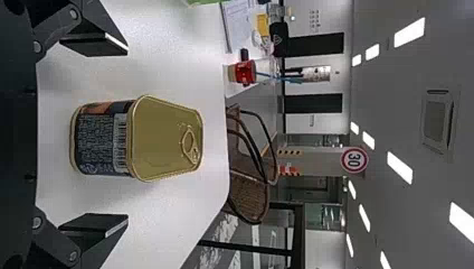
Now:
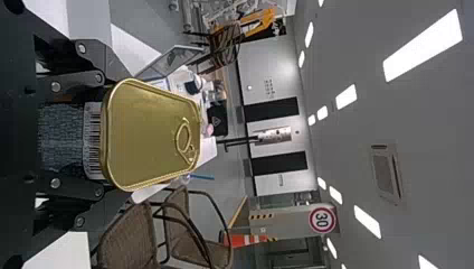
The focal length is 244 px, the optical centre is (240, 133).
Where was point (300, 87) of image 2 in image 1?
[350, 21]
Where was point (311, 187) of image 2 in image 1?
[341, 131]
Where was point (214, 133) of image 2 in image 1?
[273, 53]
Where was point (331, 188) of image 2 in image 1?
[364, 133]
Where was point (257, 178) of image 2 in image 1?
[288, 116]
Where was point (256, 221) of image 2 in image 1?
[283, 156]
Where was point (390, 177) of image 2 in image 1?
[441, 125]
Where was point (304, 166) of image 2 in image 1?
[339, 109]
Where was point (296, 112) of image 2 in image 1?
[340, 50]
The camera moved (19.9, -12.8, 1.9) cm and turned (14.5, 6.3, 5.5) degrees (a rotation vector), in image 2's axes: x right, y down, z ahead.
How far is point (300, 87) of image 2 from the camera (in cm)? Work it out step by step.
Match in image 1: (350, 21)
Lens distortion: small
Without the rotation = (350, 21) rotated by (-14.5, -6.3, -5.5) degrees = (305, 85)
Disparity in x = 305 − 300 = 5 px, too small to triangulate
Depth ≈ 878.8 cm
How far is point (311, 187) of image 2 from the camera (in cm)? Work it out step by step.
Match in image 1: (341, 131)
Lens distortion: small
Without the rotation = (341, 131) rotated by (-14.5, -6.3, -5.5) degrees = (315, 184)
Disparity in x = 315 − 311 = 4 px, too small to triangulate
Depth ≈ 909.6 cm
